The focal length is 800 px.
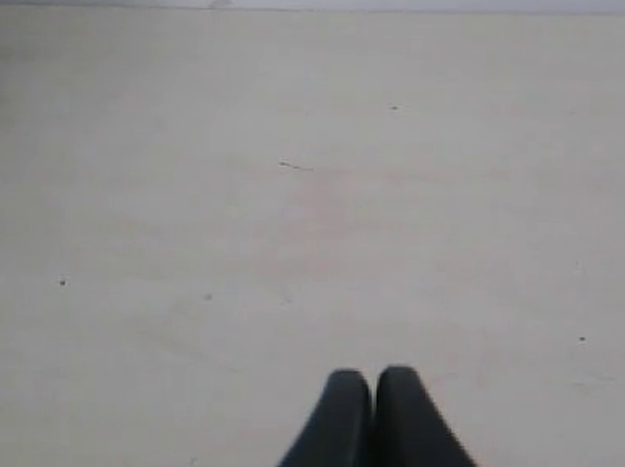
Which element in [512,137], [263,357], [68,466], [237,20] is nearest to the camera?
[68,466]

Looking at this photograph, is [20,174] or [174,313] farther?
[20,174]

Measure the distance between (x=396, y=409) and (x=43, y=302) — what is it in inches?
13.20

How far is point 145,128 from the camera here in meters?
0.54

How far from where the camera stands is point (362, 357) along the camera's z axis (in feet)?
1.17

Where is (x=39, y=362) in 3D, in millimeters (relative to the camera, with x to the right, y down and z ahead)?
(-121, 57, 373)

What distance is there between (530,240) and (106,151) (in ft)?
0.88

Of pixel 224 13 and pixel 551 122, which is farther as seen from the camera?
pixel 224 13

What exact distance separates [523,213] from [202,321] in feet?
0.59

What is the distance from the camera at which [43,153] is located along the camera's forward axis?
52.0cm

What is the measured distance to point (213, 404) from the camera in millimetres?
342

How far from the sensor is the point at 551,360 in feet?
1.13

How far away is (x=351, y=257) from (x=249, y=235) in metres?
0.06

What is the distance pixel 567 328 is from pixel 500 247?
6.4 centimetres

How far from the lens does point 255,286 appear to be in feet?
1.31

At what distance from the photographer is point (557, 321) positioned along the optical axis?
36.2cm

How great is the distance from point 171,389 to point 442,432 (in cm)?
27.1

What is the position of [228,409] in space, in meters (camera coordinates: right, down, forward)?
(-0.035, 0.073, 0.340)

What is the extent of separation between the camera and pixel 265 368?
35.5 cm

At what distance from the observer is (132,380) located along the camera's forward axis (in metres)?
0.36

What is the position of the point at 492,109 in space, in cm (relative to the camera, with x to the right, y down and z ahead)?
(11.9, -8.3, 52.2)

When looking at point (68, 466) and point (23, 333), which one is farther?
point (23, 333)

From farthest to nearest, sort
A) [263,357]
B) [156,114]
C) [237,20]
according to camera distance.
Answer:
[237,20]
[156,114]
[263,357]
